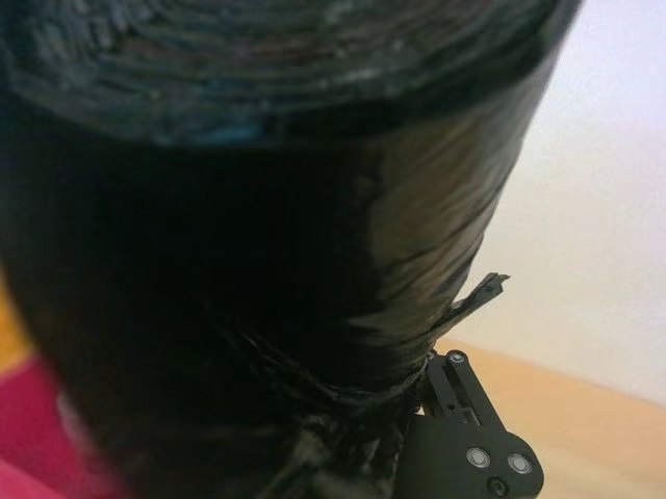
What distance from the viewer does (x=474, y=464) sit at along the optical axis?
0.102 m

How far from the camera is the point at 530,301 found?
30.9 centimetres

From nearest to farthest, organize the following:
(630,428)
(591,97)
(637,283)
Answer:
(591,97)
(637,283)
(630,428)

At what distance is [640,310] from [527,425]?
0.125 metres

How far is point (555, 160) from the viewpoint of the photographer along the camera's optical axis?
264mm

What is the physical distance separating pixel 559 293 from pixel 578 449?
0.422 ft

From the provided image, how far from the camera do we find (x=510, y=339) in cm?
32.8

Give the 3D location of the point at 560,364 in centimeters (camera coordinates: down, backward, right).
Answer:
(9.0, -31.8, 17.7)

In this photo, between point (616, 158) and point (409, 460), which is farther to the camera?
point (616, 158)

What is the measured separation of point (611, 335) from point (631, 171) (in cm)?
12.0

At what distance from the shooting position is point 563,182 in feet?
0.876

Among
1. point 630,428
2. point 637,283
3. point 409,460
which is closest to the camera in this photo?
point 409,460

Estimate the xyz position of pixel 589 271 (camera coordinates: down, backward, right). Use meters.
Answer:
(0.016, -0.282, 0.177)

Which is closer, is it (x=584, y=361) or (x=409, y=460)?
(x=409, y=460)

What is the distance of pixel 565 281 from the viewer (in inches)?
11.49

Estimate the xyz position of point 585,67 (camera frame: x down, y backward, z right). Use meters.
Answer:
(-0.106, -0.235, 0.146)

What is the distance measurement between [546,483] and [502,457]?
0.271 metres

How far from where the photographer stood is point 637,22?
218 millimetres

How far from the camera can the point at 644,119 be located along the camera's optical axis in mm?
233

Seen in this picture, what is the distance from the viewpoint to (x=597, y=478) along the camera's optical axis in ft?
1.028

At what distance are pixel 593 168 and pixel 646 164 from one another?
0.089 ft

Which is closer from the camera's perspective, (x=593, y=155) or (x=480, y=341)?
(x=593, y=155)

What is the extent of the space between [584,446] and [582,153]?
22.5cm
